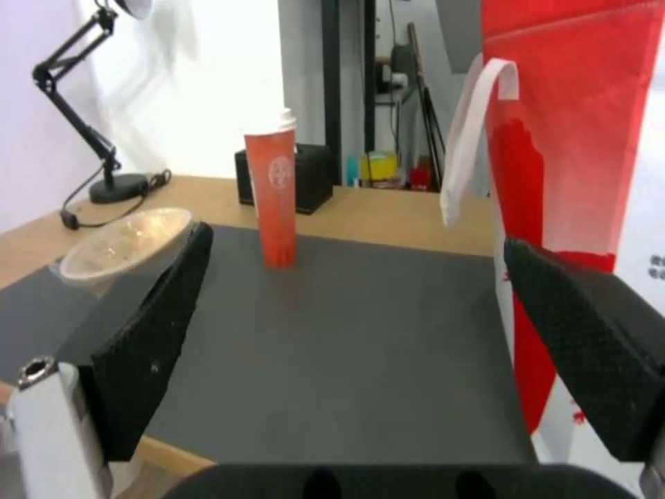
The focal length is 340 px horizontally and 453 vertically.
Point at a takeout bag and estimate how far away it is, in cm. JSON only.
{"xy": [575, 145], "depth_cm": 21.7}
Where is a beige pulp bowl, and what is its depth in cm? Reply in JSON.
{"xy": [121, 243], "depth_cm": 56.2}
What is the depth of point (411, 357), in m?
0.393
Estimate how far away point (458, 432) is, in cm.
31.5
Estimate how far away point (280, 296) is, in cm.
49.6
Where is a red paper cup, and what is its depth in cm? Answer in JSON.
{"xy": [271, 197], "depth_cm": 52.5}
